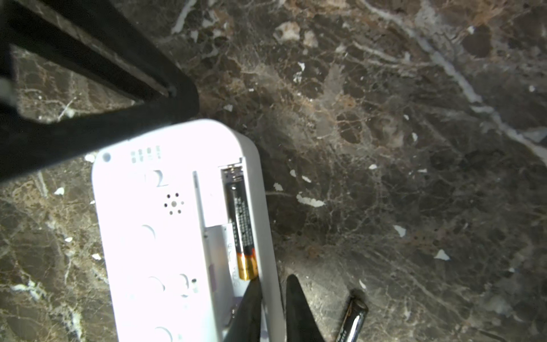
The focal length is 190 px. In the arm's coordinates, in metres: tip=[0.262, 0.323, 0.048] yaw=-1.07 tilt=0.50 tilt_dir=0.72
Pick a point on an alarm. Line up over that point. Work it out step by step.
Alarm: at (165, 237)
Spot straight below the gripper: (272, 283)
Gap right in the picture ≈ -0.047 m
Gap up in the picture ≈ 0.024 m
Picture right, in the arm's axes = (cos(yaw), sin(yaw)) = (cos(-1.07), sin(-1.07)) = (0.480, -0.877)
Picture up, in the arm's axes = (-sin(yaw), cos(yaw)) = (0.877, 0.480)
Move = gap right × picture right + gap up × picture up = -0.047 × (0.480, -0.877) + 0.024 × (0.877, 0.480) = (-0.002, 0.053) m
Target = tip + move = (0.262, 0.323) + (-0.002, 0.053) = (0.260, 0.376) m
Length of the move = √((-0.002)² + 0.053²) = 0.053 m
Already lined up (within 0.02 m)? 0.053 ≥ 0.02, so no
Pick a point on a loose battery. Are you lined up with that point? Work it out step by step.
Loose battery: at (352, 319)
Spot straight below the gripper: (272, 283)
Gap right in the picture ≈ 0.046 m
Gap up in the picture ≈ -0.030 m
Picture right, in the arm's axes = (cos(yaw), sin(yaw)) = (cos(-1.07), sin(-1.07)) = (0.480, -0.877)
Picture up, in the arm's axes = (-sin(yaw), cos(yaw)) = (0.877, 0.480)
Move = gap right × picture right + gap up × picture up = 0.046 × (0.480, -0.877) + (-0.030) × (0.877, 0.480) = (-0.004, -0.055) m
Target = tip + move = (0.262, 0.323) + (-0.004, -0.055) = (0.258, 0.268) m
Length of the move = √((-0.004)² + (-0.055)²) = 0.055 m
Lined up (within 0.02 m)? 0.055 ≥ 0.02, so no
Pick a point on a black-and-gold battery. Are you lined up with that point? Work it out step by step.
Black-and-gold battery: at (241, 231)
Spot straight below the gripper: (272, 283)
Gap right in the picture ≈ -0.013 m
Gap up in the picture ≈ 0.026 m
Picture right, in the arm's axes = (cos(yaw), sin(yaw)) = (cos(-1.07), sin(-1.07)) = (0.480, -0.877)
Picture up, in the arm's axes = (-sin(yaw), cos(yaw)) = (0.877, 0.480)
Move = gap right × picture right + gap up × picture up = -0.013 × (0.480, -0.877) + 0.026 × (0.877, 0.480) = (0.017, 0.024) m
Target = tip + move = (0.262, 0.323) + (0.017, 0.024) = (0.279, 0.347) m
Length of the move = √(0.017² + 0.024²) = 0.029 m
Lined up (within 0.02 m)? 0.029 ≥ 0.02, so no
